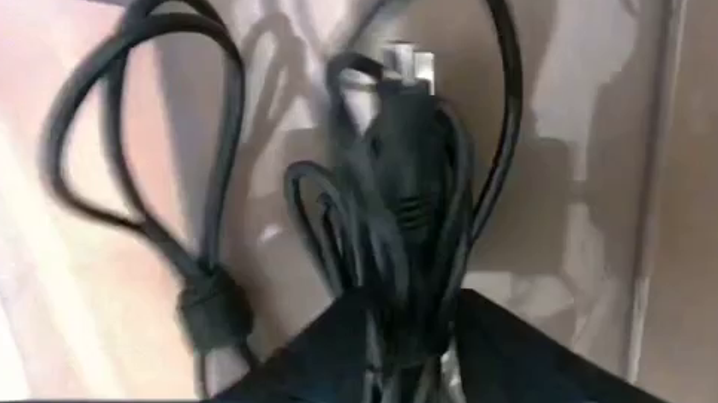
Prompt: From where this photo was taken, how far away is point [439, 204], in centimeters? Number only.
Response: 10.4

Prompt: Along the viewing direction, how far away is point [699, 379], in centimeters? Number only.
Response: 12.0

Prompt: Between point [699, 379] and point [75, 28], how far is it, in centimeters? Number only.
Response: 18.9

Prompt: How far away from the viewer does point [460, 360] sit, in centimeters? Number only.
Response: 9.6

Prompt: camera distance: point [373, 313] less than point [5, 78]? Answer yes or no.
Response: yes

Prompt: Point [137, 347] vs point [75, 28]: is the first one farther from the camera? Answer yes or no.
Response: yes

